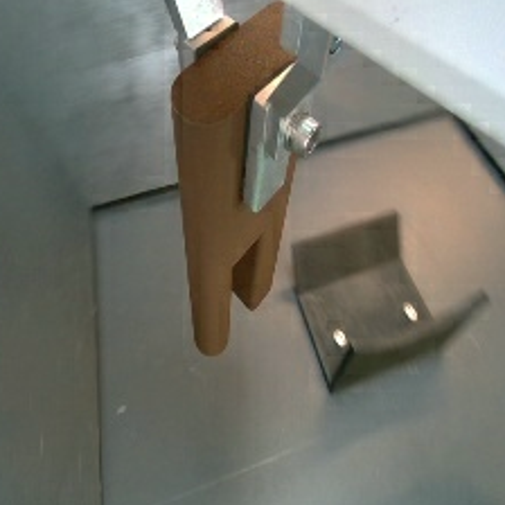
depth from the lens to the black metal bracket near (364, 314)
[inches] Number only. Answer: 13.7
